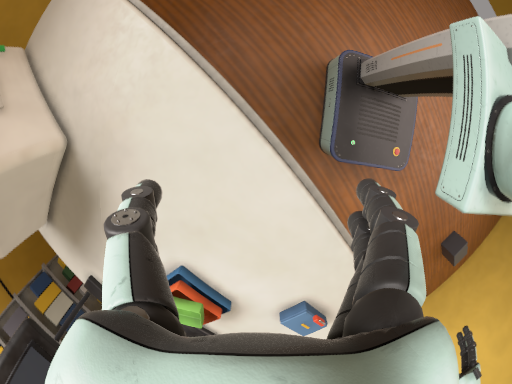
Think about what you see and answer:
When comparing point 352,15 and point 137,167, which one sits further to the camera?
point 352,15

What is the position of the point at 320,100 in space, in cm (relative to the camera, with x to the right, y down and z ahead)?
(36.1, -51.2, 99.0)

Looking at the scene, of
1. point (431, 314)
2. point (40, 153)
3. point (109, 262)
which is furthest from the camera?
point (431, 314)

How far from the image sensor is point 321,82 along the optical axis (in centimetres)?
95.1

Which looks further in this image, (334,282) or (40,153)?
(334,282)

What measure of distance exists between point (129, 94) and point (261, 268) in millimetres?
524

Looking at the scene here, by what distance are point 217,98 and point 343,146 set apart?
68.1 centimetres

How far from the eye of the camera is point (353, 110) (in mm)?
766

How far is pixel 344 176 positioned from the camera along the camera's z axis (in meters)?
1.15

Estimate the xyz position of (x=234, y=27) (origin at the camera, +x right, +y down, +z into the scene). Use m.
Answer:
(-0.121, -0.924, 0.842)

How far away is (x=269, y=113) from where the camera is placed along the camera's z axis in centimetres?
103.1

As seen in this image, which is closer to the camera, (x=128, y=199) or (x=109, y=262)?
(x=109, y=262)

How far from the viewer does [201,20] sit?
2.686ft

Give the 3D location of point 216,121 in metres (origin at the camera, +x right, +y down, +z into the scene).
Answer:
(-0.075, -0.135, 0.357)

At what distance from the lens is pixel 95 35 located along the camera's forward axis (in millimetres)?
265

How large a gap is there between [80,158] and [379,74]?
40.21 inches

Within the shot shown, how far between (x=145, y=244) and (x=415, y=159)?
157.1 cm

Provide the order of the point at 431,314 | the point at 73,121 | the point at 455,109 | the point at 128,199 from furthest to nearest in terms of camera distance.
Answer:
the point at 431,314 > the point at 73,121 > the point at 455,109 > the point at 128,199

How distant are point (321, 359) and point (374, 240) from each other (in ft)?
0.21

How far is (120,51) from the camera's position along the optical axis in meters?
0.29

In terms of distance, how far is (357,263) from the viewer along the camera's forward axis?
108 mm

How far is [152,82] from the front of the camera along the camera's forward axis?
0.33 m

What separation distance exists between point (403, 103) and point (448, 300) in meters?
2.59
